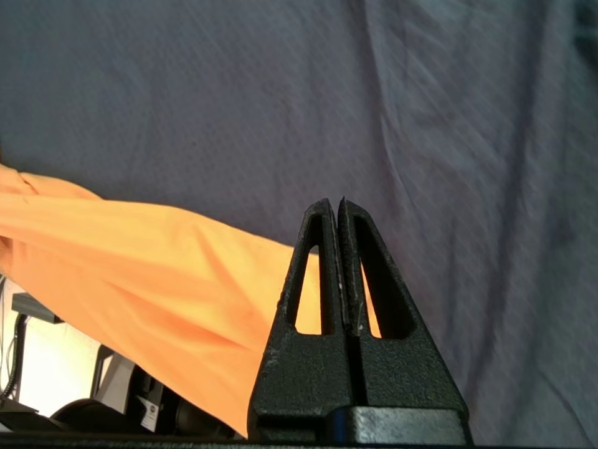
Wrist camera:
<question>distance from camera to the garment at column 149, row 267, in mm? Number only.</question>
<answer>286</answer>
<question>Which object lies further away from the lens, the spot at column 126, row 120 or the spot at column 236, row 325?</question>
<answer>spot at column 126, row 120</answer>
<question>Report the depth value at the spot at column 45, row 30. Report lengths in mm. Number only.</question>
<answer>365</answer>
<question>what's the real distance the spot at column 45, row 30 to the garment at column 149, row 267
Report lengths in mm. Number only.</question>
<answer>254</answer>
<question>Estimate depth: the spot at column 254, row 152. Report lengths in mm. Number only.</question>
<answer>283</answer>
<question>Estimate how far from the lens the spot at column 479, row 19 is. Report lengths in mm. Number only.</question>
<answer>215</answer>
